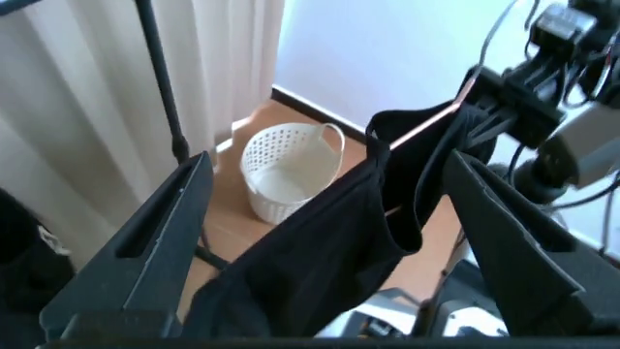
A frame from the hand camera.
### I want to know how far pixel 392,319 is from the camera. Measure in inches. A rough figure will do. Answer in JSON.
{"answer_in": 42}

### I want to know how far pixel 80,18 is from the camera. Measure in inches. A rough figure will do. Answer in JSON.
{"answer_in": 23}

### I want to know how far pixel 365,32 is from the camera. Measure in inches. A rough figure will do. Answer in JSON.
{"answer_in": 55}

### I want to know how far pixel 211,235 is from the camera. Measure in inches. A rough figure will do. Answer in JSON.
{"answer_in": 55}

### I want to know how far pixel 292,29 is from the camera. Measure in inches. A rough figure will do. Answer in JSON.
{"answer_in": 62}

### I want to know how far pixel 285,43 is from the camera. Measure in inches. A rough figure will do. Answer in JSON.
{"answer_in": 65}

